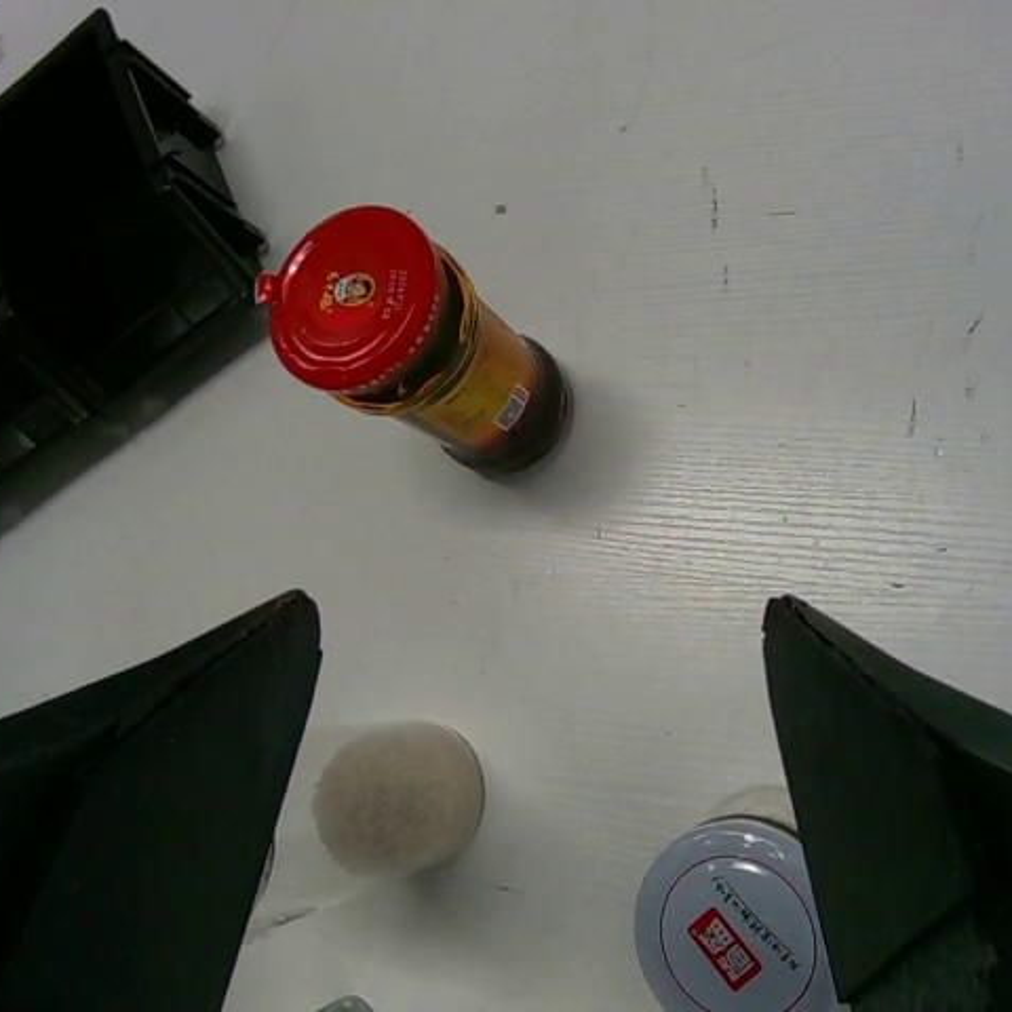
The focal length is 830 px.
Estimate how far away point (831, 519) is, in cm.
33.8
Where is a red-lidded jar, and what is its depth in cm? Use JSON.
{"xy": [380, 321], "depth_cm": 26.7}
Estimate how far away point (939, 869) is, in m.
0.08
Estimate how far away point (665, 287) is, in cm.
38.3
